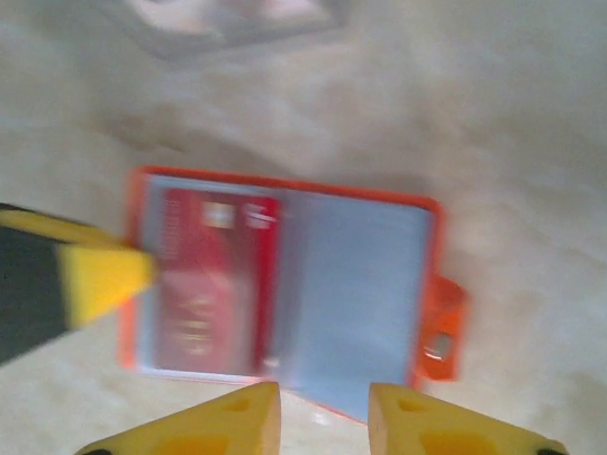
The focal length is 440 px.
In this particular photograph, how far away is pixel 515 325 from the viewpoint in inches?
6.92

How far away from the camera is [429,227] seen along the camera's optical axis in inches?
7.15

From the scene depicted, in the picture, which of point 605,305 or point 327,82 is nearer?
point 605,305

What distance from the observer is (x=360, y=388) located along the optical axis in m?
0.195

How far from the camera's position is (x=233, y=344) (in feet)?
0.680

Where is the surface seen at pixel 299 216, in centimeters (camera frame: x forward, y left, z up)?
(20.1, 0.2, 0.5)

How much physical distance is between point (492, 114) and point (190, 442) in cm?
16.3

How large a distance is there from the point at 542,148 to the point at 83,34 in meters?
0.258

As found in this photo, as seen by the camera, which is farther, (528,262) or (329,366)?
(329,366)

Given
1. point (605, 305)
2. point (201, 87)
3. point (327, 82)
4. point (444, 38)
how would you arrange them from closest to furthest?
point (605, 305) → point (444, 38) → point (327, 82) → point (201, 87)

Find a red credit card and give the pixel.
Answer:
(204, 290)

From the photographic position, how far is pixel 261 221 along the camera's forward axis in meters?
0.200

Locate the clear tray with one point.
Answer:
(188, 44)

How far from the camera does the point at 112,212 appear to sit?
0.868 ft

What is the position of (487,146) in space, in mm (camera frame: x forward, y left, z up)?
(178, -75, 33)

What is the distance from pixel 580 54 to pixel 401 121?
7.1cm

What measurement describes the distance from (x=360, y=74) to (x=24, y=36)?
228mm

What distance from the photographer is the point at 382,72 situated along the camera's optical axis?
194mm

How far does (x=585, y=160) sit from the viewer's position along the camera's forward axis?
16.3 cm
